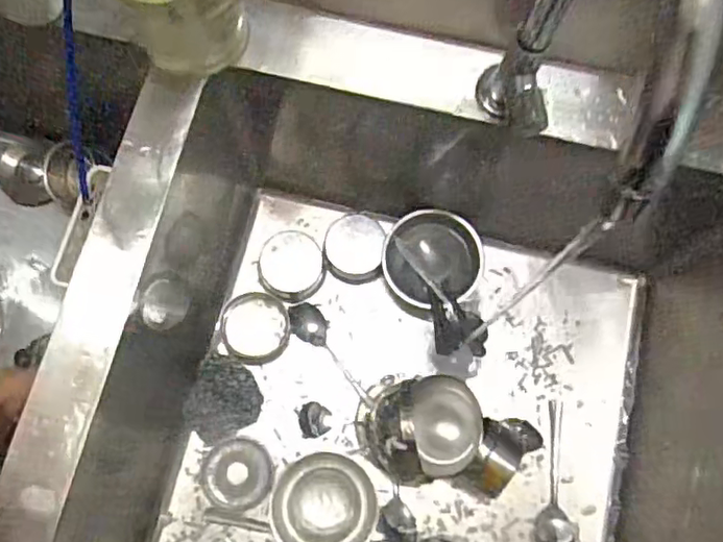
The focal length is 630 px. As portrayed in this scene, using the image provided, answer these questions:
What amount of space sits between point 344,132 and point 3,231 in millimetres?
436

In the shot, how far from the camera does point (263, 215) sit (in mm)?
791

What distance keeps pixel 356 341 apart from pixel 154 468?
265mm

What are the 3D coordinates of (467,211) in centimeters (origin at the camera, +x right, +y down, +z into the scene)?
(13.3, -7.5, 78.5)

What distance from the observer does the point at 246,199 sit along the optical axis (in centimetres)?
76.9

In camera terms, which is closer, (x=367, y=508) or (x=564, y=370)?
(x=367, y=508)

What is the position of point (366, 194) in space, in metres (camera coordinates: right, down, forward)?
(0.007, -0.098, 0.803)

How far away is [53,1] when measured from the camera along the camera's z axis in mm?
531

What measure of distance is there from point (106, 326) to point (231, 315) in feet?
0.84

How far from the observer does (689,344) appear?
64.1 centimetres

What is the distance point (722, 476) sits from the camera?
21.00 inches

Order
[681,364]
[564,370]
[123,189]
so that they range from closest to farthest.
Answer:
1. [123,189]
2. [681,364]
3. [564,370]

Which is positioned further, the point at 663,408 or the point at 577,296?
the point at 577,296

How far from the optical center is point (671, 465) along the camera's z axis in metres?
0.62

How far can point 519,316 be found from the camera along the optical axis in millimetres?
771

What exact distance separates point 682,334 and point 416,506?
13.56 inches

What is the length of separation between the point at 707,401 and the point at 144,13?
23.49 inches

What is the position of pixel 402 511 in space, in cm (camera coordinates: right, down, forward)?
(4.6, 26.9, 70.4)

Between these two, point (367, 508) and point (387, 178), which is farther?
point (387, 178)

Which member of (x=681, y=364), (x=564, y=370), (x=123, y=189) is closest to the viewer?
(x=123, y=189)

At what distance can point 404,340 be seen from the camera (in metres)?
0.76

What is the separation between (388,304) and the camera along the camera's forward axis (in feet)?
2.54

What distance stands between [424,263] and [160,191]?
1.117 ft
